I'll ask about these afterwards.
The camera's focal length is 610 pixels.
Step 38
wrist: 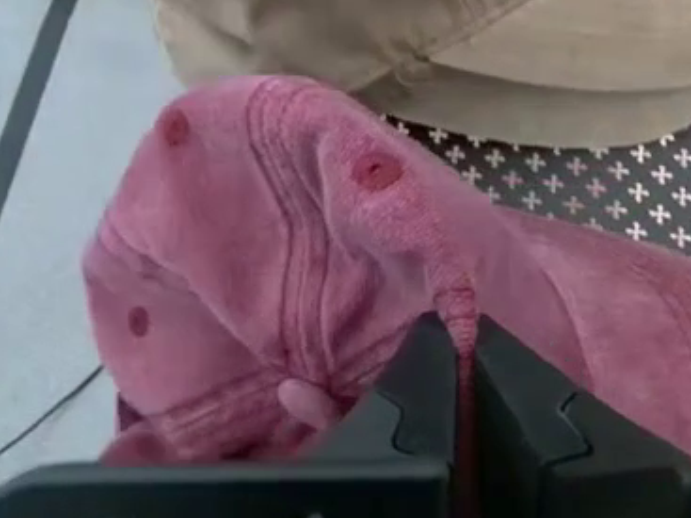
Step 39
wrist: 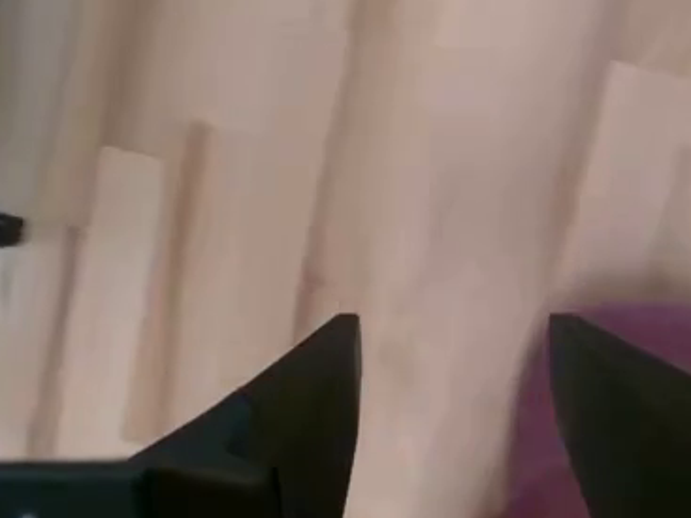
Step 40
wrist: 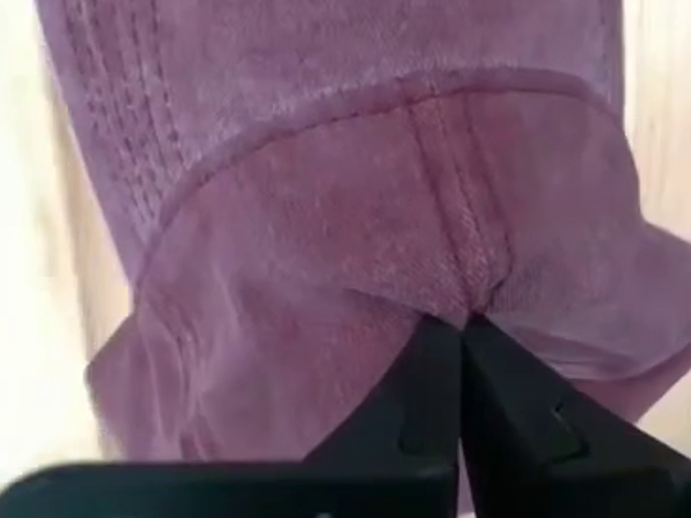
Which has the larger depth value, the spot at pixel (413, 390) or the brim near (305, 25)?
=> the brim near (305, 25)
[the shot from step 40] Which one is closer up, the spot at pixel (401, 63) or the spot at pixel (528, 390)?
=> the spot at pixel (528, 390)
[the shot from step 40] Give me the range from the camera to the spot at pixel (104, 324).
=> 0.319m
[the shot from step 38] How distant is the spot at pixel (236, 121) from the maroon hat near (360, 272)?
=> 0.043m
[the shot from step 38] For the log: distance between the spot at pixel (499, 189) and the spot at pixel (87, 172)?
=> 1.382m
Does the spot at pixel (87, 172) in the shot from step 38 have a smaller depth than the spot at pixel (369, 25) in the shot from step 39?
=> no
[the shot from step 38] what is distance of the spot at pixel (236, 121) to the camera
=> 0.134m
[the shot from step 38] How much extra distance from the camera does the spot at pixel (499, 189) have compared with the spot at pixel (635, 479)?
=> 0.195m
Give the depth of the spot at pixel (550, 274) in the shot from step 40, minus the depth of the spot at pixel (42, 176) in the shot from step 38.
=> -1.364m
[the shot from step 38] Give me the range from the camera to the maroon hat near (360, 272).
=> 0.124m
